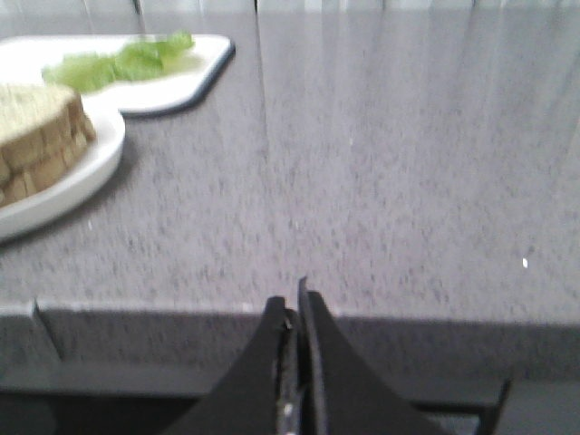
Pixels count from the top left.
The distance from the camera to the bread seen at <32, 127> is 26.3 cm.
In the gripper's camera frame, the direction toward the bread seen at <32, 127> is up.
The side offset from the fingertips to the bread seen at <32, 127> works out to 15.3 cm left.
